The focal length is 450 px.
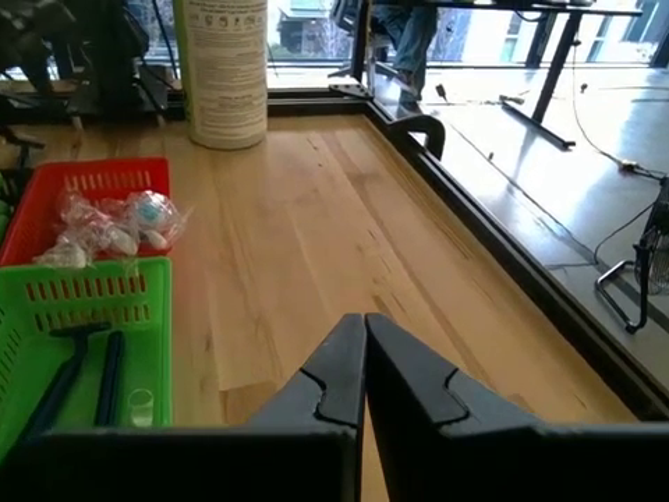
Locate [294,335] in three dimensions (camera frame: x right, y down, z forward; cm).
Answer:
(-3.0, 6.4, 34.0)

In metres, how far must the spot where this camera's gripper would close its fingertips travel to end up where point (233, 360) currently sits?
0.229

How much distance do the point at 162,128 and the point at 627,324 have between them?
167.8cm

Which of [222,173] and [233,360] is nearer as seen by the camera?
[233,360]

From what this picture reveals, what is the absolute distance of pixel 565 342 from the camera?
1.181ft

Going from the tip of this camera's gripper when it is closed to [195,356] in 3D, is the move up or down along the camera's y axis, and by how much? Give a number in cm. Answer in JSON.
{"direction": "down", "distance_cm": 5.6}

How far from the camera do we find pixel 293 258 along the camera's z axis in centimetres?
41.4

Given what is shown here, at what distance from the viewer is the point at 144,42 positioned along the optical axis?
1.968 ft

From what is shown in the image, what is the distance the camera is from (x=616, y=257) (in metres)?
1.970

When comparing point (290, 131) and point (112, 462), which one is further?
point (290, 131)

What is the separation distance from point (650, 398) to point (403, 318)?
0.175m

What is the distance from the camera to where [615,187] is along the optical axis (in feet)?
8.256

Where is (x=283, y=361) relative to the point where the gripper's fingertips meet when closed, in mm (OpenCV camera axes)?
(-45, 60, 209)

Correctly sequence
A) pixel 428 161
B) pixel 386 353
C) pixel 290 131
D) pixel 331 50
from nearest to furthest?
1. pixel 386 353
2. pixel 428 161
3. pixel 290 131
4. pixel 331 50

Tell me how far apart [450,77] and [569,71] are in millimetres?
1122

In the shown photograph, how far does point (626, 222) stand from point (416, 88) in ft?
5.197

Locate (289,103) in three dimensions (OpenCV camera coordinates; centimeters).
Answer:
(-6.9, -22.4, 68.5)

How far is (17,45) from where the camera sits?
1.312ft

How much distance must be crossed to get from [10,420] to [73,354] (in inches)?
2.00

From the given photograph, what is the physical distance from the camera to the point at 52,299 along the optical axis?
0.297 metres

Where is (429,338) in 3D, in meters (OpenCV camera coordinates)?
(0.074, 0.068, 0.351)

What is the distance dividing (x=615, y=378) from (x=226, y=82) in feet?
1.583

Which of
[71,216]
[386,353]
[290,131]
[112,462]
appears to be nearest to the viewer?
[112,462]

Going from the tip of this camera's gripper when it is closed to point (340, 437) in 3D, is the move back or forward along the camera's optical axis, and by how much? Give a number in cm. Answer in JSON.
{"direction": "back", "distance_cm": 7.4}

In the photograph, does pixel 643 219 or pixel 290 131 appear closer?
pixel 290 131

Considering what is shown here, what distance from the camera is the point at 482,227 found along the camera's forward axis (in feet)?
1.516

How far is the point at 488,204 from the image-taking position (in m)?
2.253
